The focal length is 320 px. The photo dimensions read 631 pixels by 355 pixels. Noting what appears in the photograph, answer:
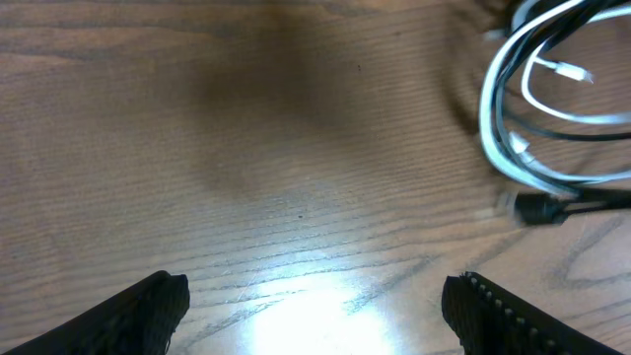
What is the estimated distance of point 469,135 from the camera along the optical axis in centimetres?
23.5

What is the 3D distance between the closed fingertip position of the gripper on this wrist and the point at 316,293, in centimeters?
13.5

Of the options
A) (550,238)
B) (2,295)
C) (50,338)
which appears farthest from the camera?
(550,238)

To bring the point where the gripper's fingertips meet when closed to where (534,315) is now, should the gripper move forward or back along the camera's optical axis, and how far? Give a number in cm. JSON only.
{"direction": "back", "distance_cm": 2.7}

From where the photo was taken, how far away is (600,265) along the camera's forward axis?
253 mm

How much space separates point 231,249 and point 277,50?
0.448 feet

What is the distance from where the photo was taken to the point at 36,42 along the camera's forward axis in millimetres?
193

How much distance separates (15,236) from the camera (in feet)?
0.636

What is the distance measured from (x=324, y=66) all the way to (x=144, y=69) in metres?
0.117

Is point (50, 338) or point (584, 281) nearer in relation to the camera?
point (50, 338)

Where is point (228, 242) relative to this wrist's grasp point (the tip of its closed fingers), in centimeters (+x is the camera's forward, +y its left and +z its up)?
(11.7, 5.9, -0.9)

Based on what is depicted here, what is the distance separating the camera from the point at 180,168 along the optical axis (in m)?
0.207

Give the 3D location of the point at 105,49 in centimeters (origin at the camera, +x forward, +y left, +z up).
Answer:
(19.9, 13.3, 8.1)

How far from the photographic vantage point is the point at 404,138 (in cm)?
22.8

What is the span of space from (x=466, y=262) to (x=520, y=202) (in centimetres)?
6.2

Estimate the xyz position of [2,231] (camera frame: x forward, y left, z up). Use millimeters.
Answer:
(193, 192, -32)

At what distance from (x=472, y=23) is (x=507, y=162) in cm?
10.6

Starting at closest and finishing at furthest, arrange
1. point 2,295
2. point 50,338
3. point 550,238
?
point 50,338 < point 2,295 < point 550,238

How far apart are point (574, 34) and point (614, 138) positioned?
8.9 centimetres

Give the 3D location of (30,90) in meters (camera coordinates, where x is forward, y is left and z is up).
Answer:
(0.193, 0.176, 0.054)

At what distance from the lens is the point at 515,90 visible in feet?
0.787

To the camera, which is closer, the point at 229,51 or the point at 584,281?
the point at 229,51

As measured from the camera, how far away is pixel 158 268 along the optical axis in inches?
8.13

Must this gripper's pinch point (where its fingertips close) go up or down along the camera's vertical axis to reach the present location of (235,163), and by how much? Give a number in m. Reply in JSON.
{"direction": "up", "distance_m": 0.044}

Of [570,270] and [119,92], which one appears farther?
[570,270]

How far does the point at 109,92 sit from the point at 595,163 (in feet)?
1.173

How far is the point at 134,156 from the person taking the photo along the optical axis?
0.203 metres
